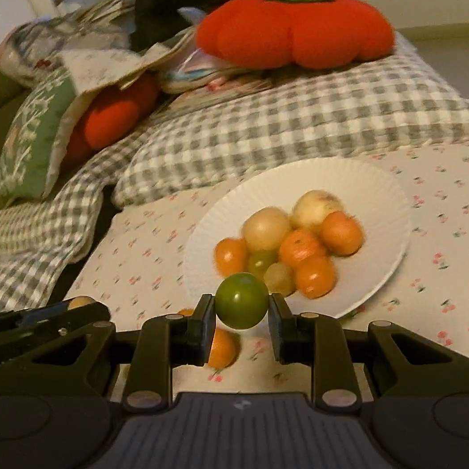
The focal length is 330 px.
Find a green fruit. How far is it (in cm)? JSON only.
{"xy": [241, 301], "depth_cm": 12.9}
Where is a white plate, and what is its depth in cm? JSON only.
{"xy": [368, 181], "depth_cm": 29.6}
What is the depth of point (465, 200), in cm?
27.9
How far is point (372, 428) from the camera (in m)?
0.047
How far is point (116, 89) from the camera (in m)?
0.623
